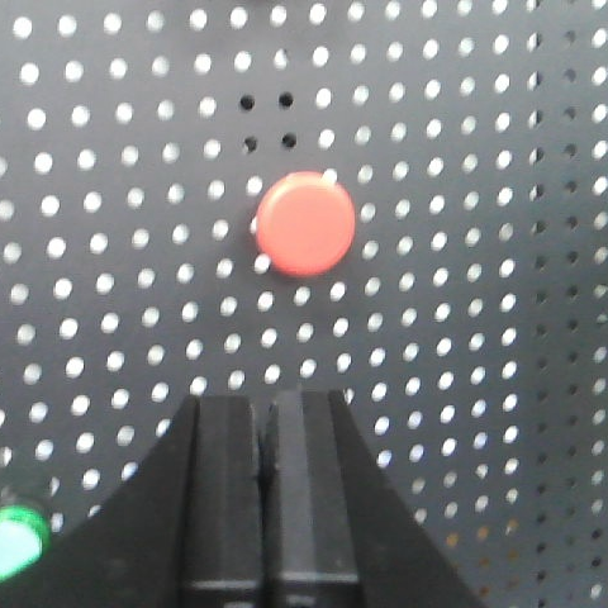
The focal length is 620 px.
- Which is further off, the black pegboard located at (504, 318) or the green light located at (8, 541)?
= black pegboard
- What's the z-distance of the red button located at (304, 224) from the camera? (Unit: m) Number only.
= 0.244
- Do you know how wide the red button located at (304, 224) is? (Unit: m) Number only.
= 0.040
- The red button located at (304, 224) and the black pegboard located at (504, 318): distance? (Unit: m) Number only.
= 0.110
